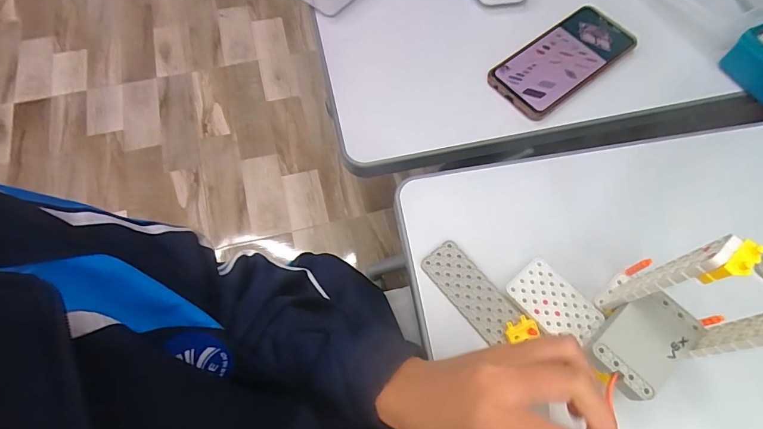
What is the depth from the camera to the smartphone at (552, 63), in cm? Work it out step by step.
Edges: (507, 100), (612, 21)
Physical size across the view: about 14.1 cm
Size in pixels = sqrt((612 - 507)^2 + (100 - 21)^2) = 131 px
Focal length: about 400 px
Distance = focal length * physical size / size in pixels = 400 * 14.1 / 131 = 43.1 cm
